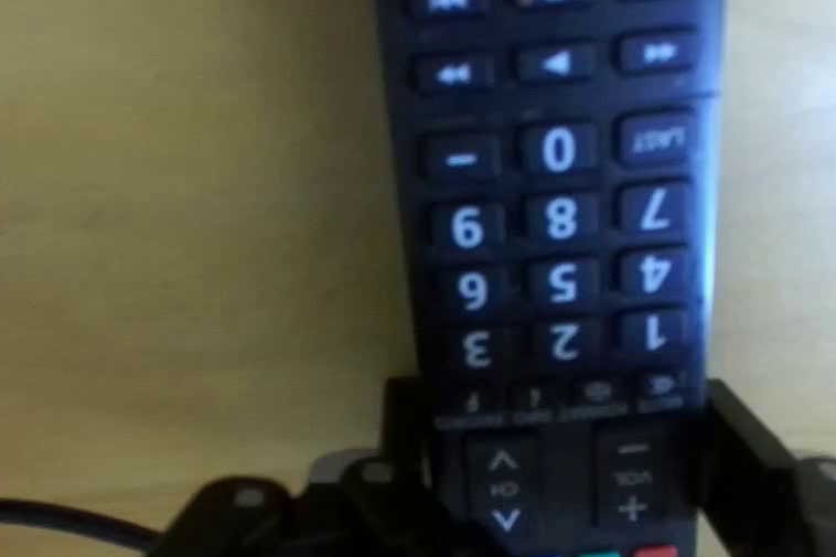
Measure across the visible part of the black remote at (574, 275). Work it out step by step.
Actual span ≈ 5.1 cm
Edges: (409, 275), (711, 275)
Span in pixels = 711 - 409 = 302 px
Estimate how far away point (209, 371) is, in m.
0.179
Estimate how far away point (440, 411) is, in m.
0.146
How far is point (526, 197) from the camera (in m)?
0.131
